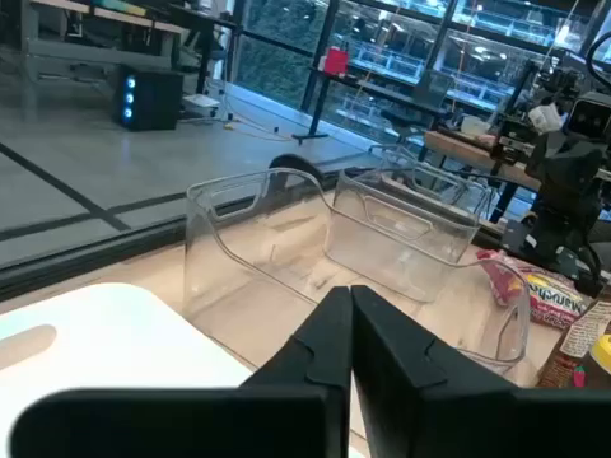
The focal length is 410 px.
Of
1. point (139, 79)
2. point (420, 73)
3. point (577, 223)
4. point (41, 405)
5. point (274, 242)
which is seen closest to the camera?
point (41, 405)

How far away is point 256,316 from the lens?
36.8 centimetres

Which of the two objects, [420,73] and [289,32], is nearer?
[420,73]

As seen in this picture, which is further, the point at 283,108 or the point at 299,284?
the point at 283,108

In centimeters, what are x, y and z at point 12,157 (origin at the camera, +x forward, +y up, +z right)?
(257.2, 44.3, -180.6)

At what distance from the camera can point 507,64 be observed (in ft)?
12.413

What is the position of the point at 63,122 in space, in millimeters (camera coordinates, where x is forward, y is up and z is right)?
(3370, 859, -1956)

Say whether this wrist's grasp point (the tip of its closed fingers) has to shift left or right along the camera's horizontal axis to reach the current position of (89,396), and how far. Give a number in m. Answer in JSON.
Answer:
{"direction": "left", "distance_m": 0.032}

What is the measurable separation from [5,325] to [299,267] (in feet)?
1.004

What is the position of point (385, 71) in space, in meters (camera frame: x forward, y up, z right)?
(4.179, 1.599, 0.812)

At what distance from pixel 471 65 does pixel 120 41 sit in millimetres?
3221

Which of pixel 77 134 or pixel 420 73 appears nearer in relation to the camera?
pixel 77 134

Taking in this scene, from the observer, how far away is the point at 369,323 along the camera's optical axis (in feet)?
0.271

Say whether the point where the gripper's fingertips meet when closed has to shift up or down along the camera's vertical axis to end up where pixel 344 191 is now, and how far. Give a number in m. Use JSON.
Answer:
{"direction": "up", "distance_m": 0.066}

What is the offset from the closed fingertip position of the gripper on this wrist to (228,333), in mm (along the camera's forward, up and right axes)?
(229, -66, -76)

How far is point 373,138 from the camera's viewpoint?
4.442m

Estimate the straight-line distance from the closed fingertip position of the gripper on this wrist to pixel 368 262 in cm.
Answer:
39.3

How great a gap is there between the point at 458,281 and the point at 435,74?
13.061 feet

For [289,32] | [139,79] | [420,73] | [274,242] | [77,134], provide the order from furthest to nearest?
[289,32] > [420,73] > [139,79] > [77,134] > [274,242]

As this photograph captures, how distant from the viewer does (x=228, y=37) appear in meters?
4.769

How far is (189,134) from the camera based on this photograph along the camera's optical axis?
13.266 feet

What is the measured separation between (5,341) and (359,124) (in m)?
4.494

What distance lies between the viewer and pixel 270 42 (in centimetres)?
459.4

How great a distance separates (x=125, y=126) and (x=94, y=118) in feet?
0.832

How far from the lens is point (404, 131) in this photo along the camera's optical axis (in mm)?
4297

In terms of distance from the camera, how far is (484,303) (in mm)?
508

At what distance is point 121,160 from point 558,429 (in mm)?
3291
